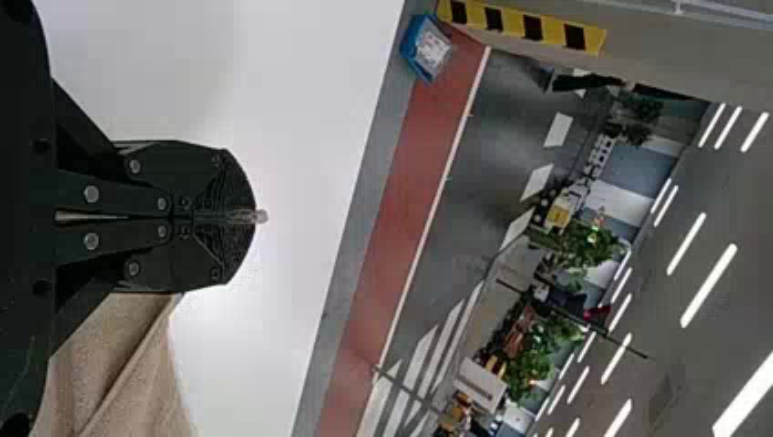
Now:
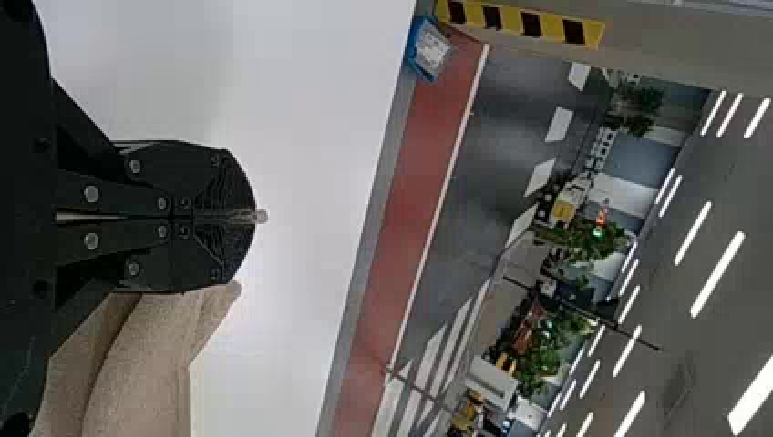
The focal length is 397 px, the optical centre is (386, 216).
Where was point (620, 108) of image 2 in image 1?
[620, 116]
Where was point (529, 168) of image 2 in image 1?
[527, 172]
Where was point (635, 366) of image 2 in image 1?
[623, 374]
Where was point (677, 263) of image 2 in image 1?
[669, 272]
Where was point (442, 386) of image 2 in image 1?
[430, 387]
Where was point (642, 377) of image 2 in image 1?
[630, 385]
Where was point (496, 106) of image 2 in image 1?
[496, 109]
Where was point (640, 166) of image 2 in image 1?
[637, 175]
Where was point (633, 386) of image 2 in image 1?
[620, 394]
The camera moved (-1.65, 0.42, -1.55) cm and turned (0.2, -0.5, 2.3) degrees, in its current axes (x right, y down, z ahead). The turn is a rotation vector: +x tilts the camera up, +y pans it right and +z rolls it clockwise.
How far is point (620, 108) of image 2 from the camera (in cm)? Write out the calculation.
Same point in image 1: (620, 116)
Lens distortion: small
With the camera's turn undone = (620, 116) rotated by (-0.2, 0.5, -2.3) degrees = (620, 108)
Parallax in x = 620 - 620 = 0 px, too small to triangulate
Depth by eye ≈ 1309.0 cm
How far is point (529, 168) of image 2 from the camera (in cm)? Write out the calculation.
Same point in image 1: (527, 172)
Lens distortion: small
With the camera's turn undone = (527, 172) rotated by (-0.2, 0.5, -2.3) degrees = (529, 168)
Parallax in x = 529 - 529 = 0 px, too small to triangulate
Depth by eye ≈ 604.8 cm
